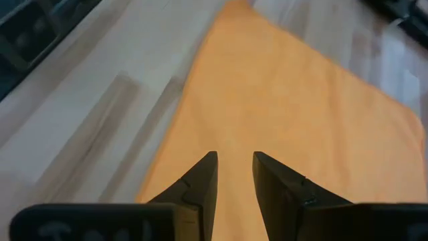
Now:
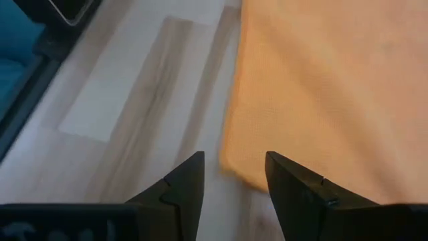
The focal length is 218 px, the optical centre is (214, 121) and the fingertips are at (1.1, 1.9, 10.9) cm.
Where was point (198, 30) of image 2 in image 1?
[144, 95]
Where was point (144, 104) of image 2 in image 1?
[79, 153]
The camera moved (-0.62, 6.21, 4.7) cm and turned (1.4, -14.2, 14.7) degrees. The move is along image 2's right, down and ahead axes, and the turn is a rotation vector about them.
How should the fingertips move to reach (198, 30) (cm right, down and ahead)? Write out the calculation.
Same point in image 1: (144, 95)
Lens distortion: small
Without the rotation = (144, 95) rotated by (-1.4, 14.2, -14.7) degrees = (196, 112)
Shift in y = 112 - 30 = 82 px
Pixels from centre = 112 - 121 = -9 px
Depth = (focal length * move down - pixels from centre * move ahead) / shift = (218 * 6.21 - (-9) * 4.7) / 82 = (1353.78 - (-42.3)) / 82 = 1396.08 / 82 = 17.0 cm
Right of the camera = (x - centre x) * depth / focal length = (198 - 214) * 17.0 / 218 = -1.2 cm
Down from the camera = (y - centre y) * depth / focal length = (30 - 121) * 17.0 / 218 = -7.1 cm
From the fingertips = (right, down, depth) - fingertips = (-1.2, -7.1, 17.0) - (1.1, 1.9, 10.9) = (-2.3, -9.0, 6.1) cm
Would the fingertips close on that exact spot? no
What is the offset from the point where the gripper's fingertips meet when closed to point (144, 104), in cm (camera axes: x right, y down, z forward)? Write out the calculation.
Same point in image 1: (79, 153)
Lens distortion: small
Without the rotation = (79, 153) rotated by (-1.4, 14.2, -14.7) degrees = (155, 178)
Shift in y = 178 - 104 = 74 px
Pixels from centre = 178 - 121 = 57 px
Depth = (focal length * move down - pixels from centre * move ahead) / shift = (218 * 6.21 - 57 * 4.7) / 74 = (1353.78 - 267.9) / 74 = 1085.88 / 74 = 14.7 cm
Right of the camera = (x - centre x) * depth / focal length = (144 - 214) * 14.7 / 218 = -4.7 cm
Down from the camera = (y - centre y) * depth / focal length = (104 - 121) * 14.7 / 218 = -1.1 cm
From the fingertips = (right, down, depth) - fingertips = (-4.7, -1.1, 14.7) - (1.1, 1.9, 10.9) = (-5.8, -3.0, 3.8) cm
Would the fingertips close on that exact spot? no
